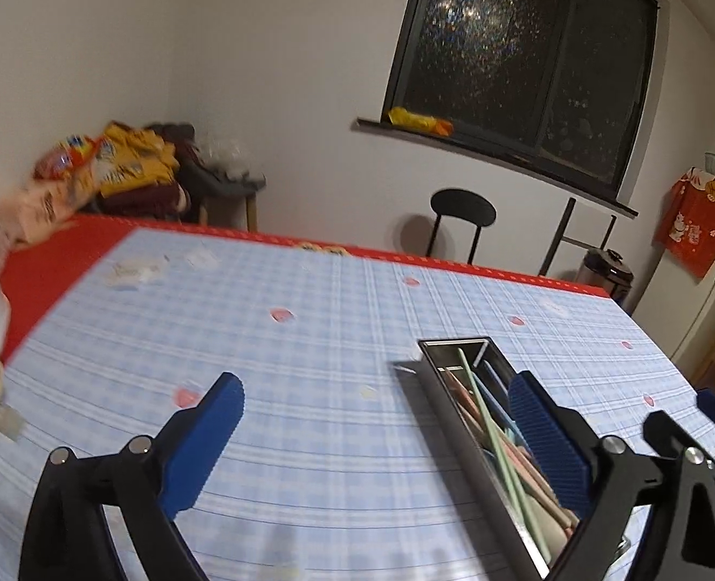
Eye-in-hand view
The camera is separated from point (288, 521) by nineteen centimetres.
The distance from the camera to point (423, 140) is one hundred sixteen centimetres.
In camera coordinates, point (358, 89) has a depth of one hundred five centimetres.
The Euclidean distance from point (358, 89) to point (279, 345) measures one hundred six centimetres.
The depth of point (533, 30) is ninety-eight centimetres.
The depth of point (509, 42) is one hundred three centimetres.
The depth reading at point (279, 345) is thirty-five centimetres.
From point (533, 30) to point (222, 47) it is one hundred thirty-one centimetres.
